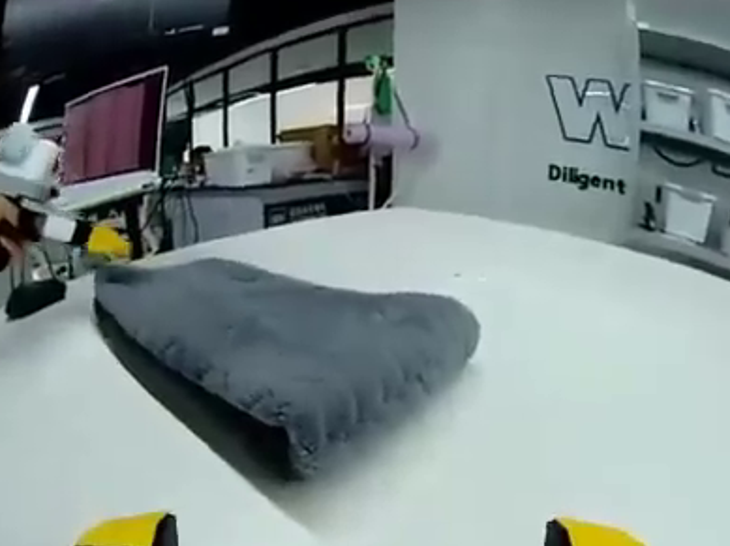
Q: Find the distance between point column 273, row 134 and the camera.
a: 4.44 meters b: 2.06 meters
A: a
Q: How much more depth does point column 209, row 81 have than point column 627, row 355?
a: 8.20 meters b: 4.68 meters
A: b
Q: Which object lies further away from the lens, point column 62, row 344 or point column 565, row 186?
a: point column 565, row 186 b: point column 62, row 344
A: a
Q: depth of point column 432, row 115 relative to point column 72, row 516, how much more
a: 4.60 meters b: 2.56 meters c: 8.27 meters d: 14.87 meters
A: b
